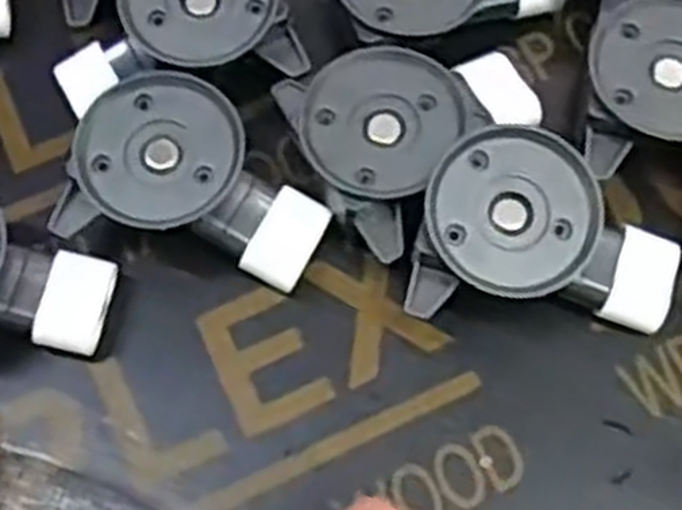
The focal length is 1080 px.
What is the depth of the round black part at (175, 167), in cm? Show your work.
Endpoints: (70, 149), (332, 216)
Actual size ~ 7.2 cm
Size in pixels = sqrt((332 - 70)**2 + (216 - 149)**2) = 270 px
Distance = focal length * actual size / size in pixels = 1080 * 7.2 / 270 = 28.8 cm
